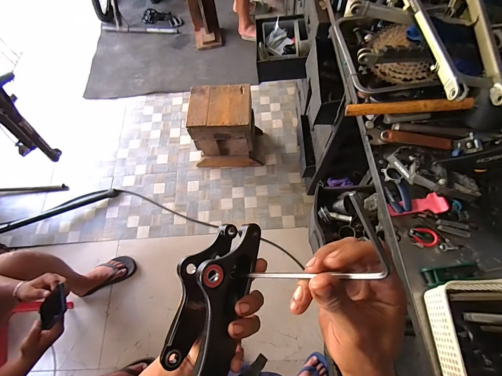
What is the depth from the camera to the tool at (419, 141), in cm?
65.5
